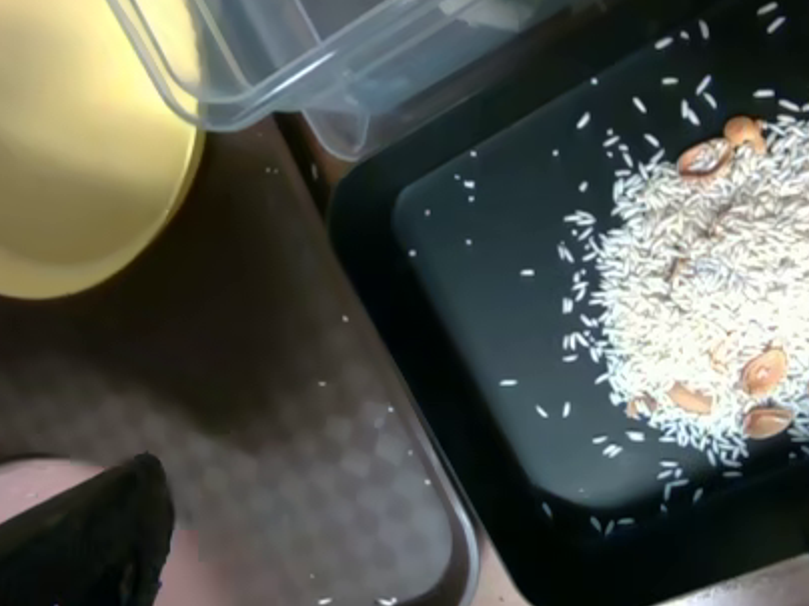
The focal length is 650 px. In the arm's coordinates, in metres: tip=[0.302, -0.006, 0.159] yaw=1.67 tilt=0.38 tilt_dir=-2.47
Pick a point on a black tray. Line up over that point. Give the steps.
Black tray: at (445, 323)
Where the gripper would land: (573, 321)
Gap right in the image: about -0.053 m
Gap up in the image: about -0.003 m
Image right, in the arm's axes = (cos(yaw), sin(yaw)) = (cos(1.67), sin(1.67)) = (-0.099, 0.995)
Image up, in the arm's axes = (-sin(yaw), cos(yaw)) = (-0.995, -0.099)
Move = gap right * image right + gap up * image up = -0.053 * (-0.099, 0.995) + (-0.003) * (-0.995, -0.099) = (0.008, -0.052) m
New position = tip + move = (0.302, -0.006) + (0.008, -0.052) = (0.310, -0.058) m
Distance to move = sqrt(0.008^2 + (-0.052)^2) = 0.053 m
Already lined up (within 0.02 m)? 0.053 >= 0.02, so no
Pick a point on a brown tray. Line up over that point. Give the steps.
Brown tray: at (307, 463)
Where the gripper would land: (573, 321)
Gap right in the image: about -0.119 m
Gap up in the image: about -0.071 m
Image right, in the arm's axes = (cos(yaw), sin(yaw)) = (cos(1.67), sin(1.67)) = (-0.099, 0.995)
Image up, in the arm's axes = (-sin(yaw), cos(yaw)) = (-0.995, -0.099)
Move = gap right * image right + gap up * image up = -0.119 * (-0.099, 0.995) + (-0.071) * (-0.995, -0.099) = (0.082, -0.111) m
New position = tip + move = (0.302, -0.006) + (0.082, -0.111) = (0.384, -0.117) m
Distance to move = sqrt(0.082^2 + (-0.111)^2) = 0.138 m
Already lined up (within 0.02 m)? 0.138 >= 0.02, so no
